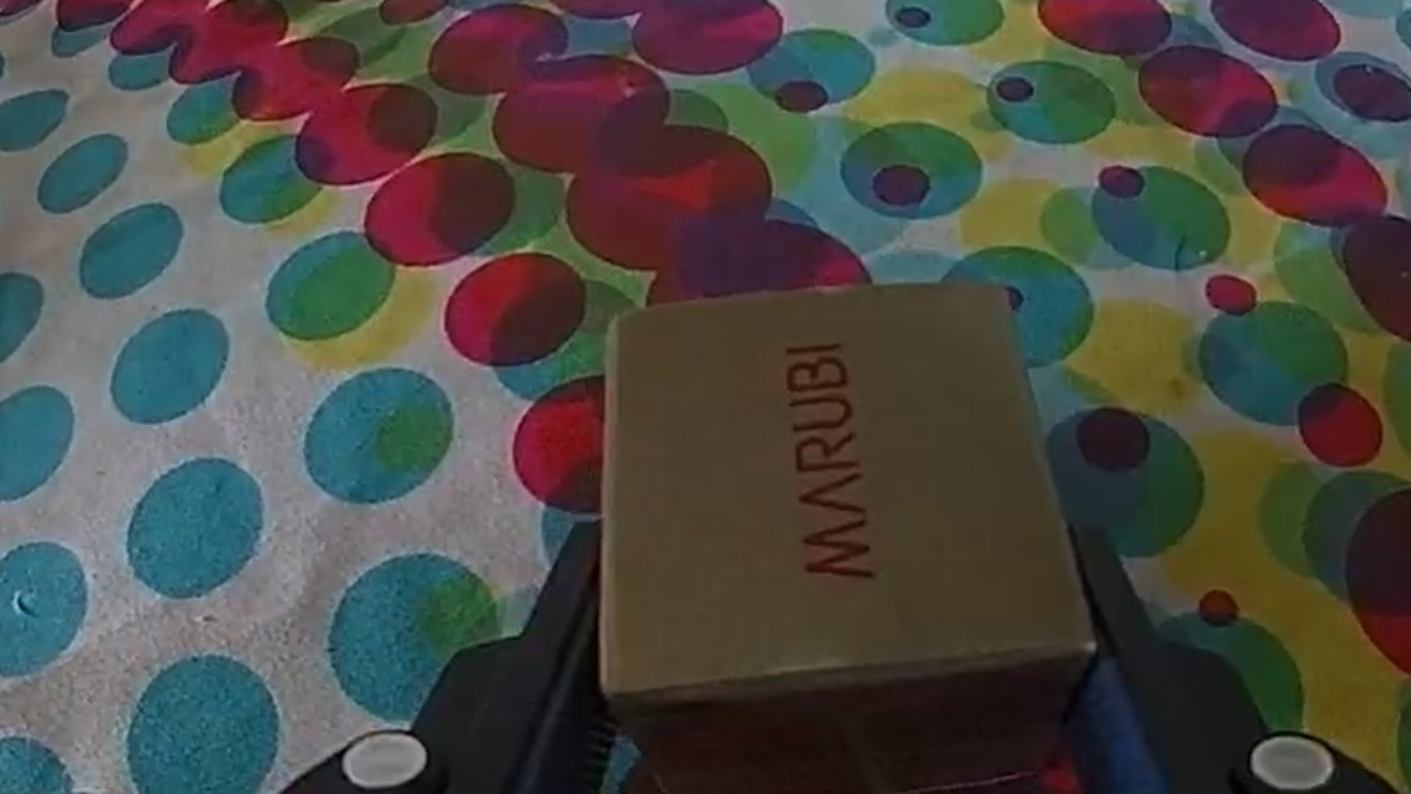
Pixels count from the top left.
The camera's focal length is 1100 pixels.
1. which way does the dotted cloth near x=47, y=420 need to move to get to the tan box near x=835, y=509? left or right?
right
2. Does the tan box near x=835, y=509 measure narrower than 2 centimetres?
no
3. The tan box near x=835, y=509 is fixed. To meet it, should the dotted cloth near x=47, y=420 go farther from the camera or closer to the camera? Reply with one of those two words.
closer
